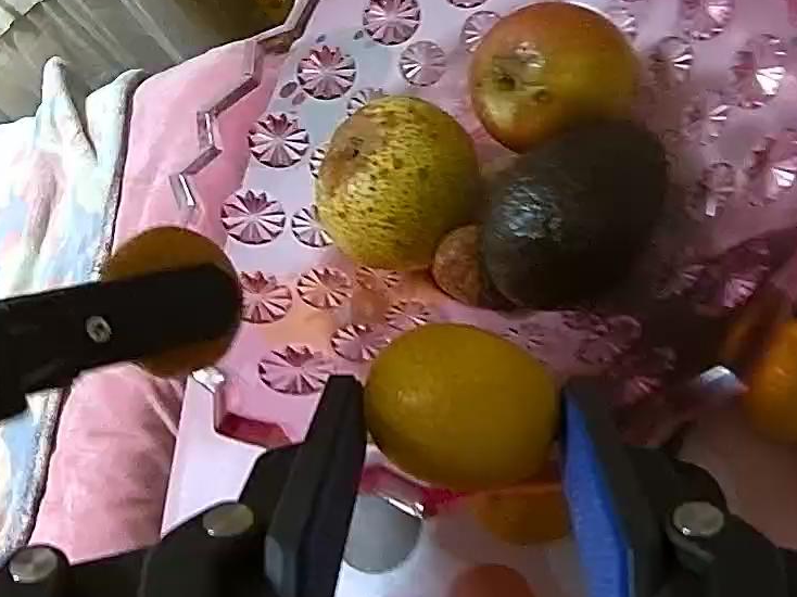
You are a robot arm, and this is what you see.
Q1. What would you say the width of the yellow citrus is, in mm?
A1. about 34 mm

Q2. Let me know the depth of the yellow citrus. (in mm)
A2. about 108 mm

